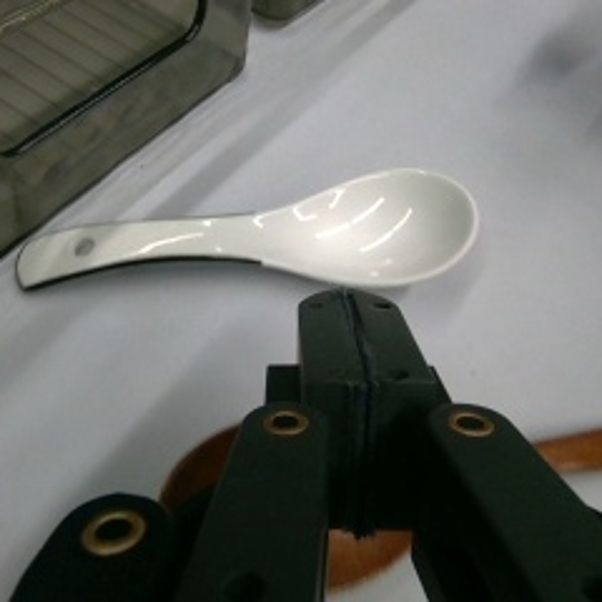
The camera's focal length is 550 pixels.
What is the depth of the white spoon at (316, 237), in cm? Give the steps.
Actual size ≈ 13.6 cm
Opposite edges: (18, 275), (478, 217)
Size in pixels = √((478 - 18)² + (275 - 217)²) = 464 px
Distance = focal length · actual size / size in pixels = 550 · 13.6 / 464 = 16.1 cm
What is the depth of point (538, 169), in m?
0.22
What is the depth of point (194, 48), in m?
0.18
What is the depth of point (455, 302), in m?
0.18
